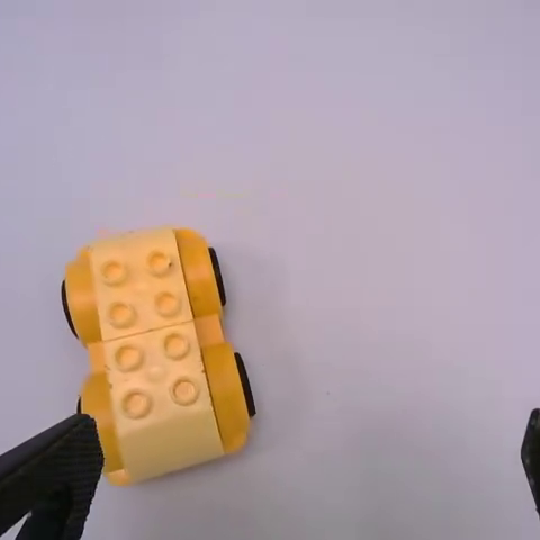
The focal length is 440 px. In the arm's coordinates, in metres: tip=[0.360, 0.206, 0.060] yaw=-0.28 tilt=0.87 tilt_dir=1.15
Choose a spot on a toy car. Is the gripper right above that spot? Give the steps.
Toy car: at (203, 271)
Going straight down, the gripper lands at: (273, 450)
Gap right in the picture ≈ -0.032 m
Gap up in the picture ≈ 0.064 m
Picture right, in the arm's axes = (cos(yaw), sin(yaw)) = (cos(-0.28), sin(-0.28)) = (0.961, -0.276)
Picture up, in the arm's axes = (-sin(yaw), cos(yaw)) = (0.276, 0.961)
Move = gap right · picture right + gap up · picture up = -0.032 · (0.961, -0.276) + 0.064 · (0.276, 0.961) = (-0.013, 0.070) m
Target = tip + move = (0.360, 0.206) + (-0.013, 0.070) = (0.347, 0.276) m
Distance to move = √((-0.013)² + 0.070²) = 0.071 m
Lined up (within 0.02 m)? 0.071 ≥ 0.02, so no
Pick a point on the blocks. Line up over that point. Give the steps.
Blocks: at (151, 309)
Going straight down, the gripper lands at: (273, 450)
Gap right in the picture ≈ -0.048 m
Gap up in the picture ≈ 0.045 m
Picture right, in the arm's axes = (cos(yaw), sin(yaw)) = (cos(-0.28), sin(-0.28)) = (0.961, -0.276)
Picture up, in the arm's axes = (-sin(yaw), cos(yaw)) = (0.276, 0.961)
Move = gap right · picture right + gap up · picture up = -0.048 · (0.961, -0.276) + 0.045 · (0.276, 0.961) = (-0.034, 0.056) m
Target = tip + move = (0.360, 0.206) + (-0.034, 0.056) = (0.326, 0.262) m
Distance to move = √((-0.034)² + 0.056²) = 0.066 m
Lined up already (within 0.02 m)? 0.066 ≥ 0.02, so no
